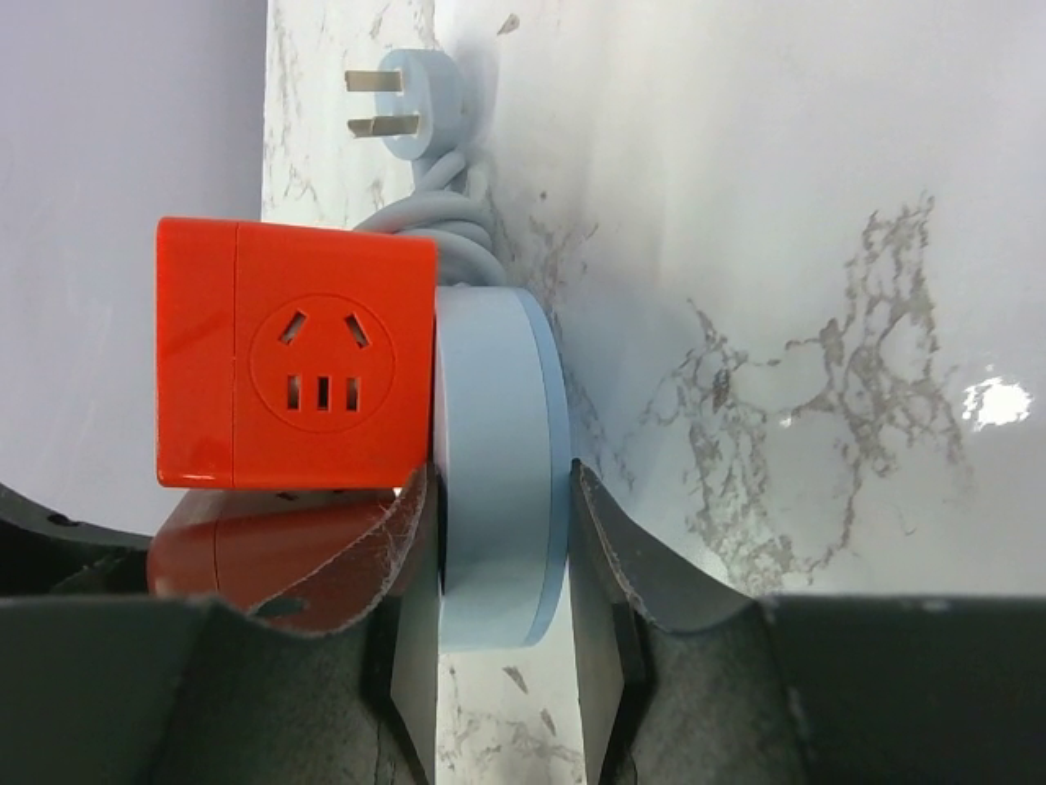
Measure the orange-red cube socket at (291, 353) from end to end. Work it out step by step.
Physical size ≈ 5.7 cm
Opposite edges: (157, 353), (432, 353)
Apparent size = 432 − 157 = 275 px
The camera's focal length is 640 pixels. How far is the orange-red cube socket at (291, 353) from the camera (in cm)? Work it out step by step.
Distance from the camera = focal length × physical size / apparent size = 640 × 5.7 / 275 = 13.3 cm
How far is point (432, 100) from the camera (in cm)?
22.5
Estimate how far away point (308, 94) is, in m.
0.368
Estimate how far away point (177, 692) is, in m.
0.032
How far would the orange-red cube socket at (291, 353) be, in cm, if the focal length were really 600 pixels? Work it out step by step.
Distance from the camera = focal length × physical size / apparent size = 600 × 5.7 / 275 = 12.4 cm
